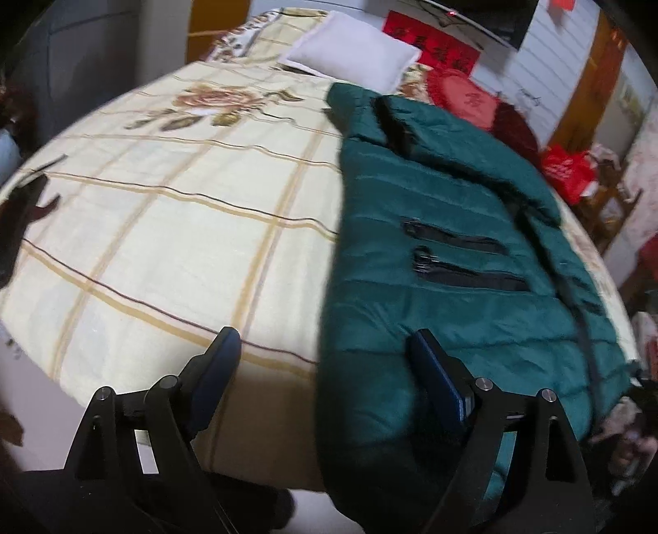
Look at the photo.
Find the white pillow. Give the pixel, then the depth in millimeters.
column 353, row 54, 604 millimeters
